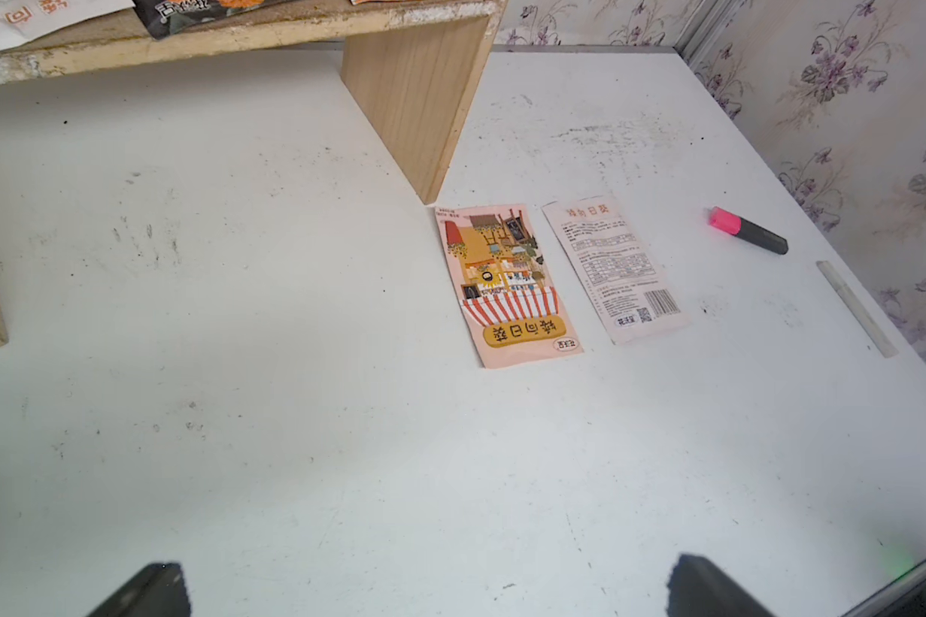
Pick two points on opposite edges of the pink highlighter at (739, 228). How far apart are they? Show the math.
Actual size ≈ 10.9 cm
Edges: (708, 214), (787, 249)
Apparent size = √((787 - 708)² + (249 - 214)²) = 86 px
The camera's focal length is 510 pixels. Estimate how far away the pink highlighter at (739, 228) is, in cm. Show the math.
Depth = focal length × actual size / apparent size = 510 × 10.9 / 86 = 64.6 cm
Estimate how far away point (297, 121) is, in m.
0.551
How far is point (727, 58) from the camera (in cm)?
86.6
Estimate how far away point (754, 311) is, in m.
0.586
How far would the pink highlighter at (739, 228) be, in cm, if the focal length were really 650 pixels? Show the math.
Depth = focal length × actual size / apparent size = 650 × 10.9 / 86 = 82.4 cm
